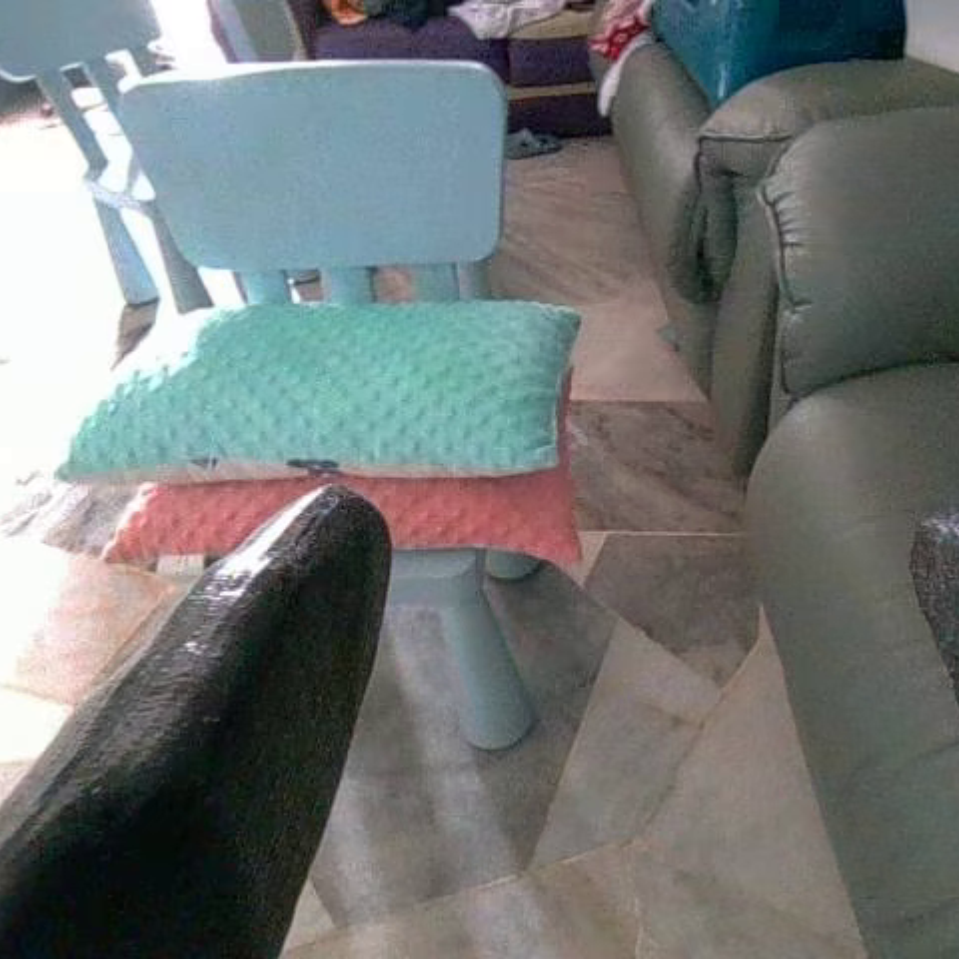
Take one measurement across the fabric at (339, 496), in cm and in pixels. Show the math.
Actual span ≈ 43.7 cm
Edges: (125, 513), (569, 478)
Apparent span = √((569 - 125)² + (513 - 478)²) = 445 px
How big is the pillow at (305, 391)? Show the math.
Actual span ≈ 43.2 cm
Edges: (104, 396), (562, 385)
Apparent span = √((562 - 104)² + (396 - 385)²) = 458 px
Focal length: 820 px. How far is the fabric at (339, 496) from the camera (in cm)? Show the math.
Depth = focal length · actual span / apparent span = 820 · 43.7 / 445 = 80.5 cm
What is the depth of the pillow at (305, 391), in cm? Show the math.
Depth = focal length · actual span / apparent span = 820 · 43.2 / 458 = 77.3 cm
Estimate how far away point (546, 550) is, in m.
0.78
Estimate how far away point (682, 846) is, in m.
0.89
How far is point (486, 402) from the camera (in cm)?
72.2
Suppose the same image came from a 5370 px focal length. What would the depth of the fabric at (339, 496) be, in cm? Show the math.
Depth = focal length · actual span / apparent span = 5370 · 43.7 / 445 = 527.3 cm
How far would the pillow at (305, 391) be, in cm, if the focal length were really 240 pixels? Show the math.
Depth = focal length · actual span / apparent span = 240 · 43.2 / 458 = 22.6 cm
